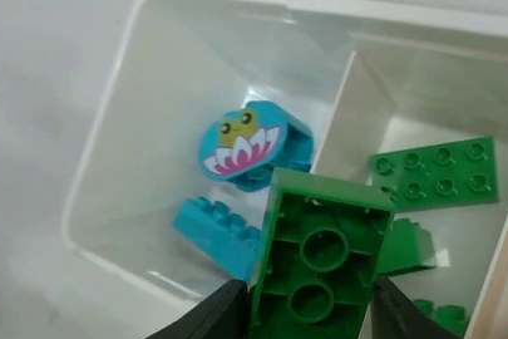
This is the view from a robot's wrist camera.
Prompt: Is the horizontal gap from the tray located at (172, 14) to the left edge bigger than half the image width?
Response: No

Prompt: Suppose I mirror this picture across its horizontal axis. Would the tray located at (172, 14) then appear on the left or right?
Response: Left

